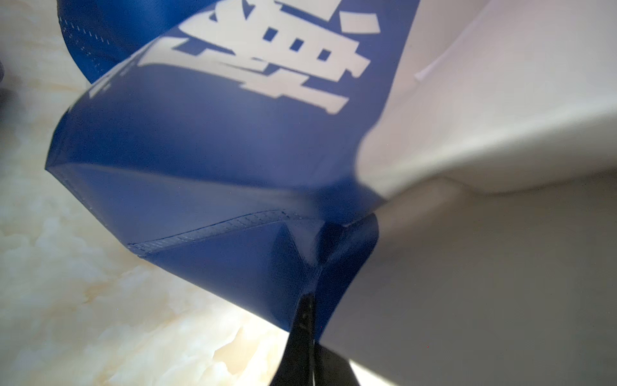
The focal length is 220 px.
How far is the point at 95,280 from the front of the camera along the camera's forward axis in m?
0.170

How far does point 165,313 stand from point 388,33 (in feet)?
0.790

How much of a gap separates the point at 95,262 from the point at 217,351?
12.2cm

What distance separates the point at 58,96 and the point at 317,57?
0.930 ft

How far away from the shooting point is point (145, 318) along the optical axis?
0.176 meters

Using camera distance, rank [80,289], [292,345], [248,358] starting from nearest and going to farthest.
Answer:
[292,345], [80,289], [248,358]

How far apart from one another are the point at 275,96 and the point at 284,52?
19 mm

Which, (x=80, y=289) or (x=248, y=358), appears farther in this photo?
(x=248, y=358)

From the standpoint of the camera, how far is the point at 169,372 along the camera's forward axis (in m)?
0.170

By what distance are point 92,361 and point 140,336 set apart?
2.7 cm

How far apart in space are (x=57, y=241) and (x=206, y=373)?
154 millimetres

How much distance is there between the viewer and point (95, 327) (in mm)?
160

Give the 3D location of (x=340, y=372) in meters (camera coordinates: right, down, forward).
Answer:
(0.008, 0.047, 0.058)

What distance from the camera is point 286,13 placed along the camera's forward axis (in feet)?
0.274

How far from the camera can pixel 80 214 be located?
0.182 metres

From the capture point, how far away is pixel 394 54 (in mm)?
74

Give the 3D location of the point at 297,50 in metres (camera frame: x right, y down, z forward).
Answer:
(-0.005, -0.047, 0.080)

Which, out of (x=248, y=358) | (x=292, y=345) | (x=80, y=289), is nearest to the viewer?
(x=292, y=345)

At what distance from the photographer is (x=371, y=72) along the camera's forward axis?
74mm

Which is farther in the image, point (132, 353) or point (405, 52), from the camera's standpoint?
point (132, 353)

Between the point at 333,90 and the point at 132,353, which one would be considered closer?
the point at 333,90

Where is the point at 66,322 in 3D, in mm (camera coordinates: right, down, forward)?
(-174, 92, 153)

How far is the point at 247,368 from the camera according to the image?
197mm
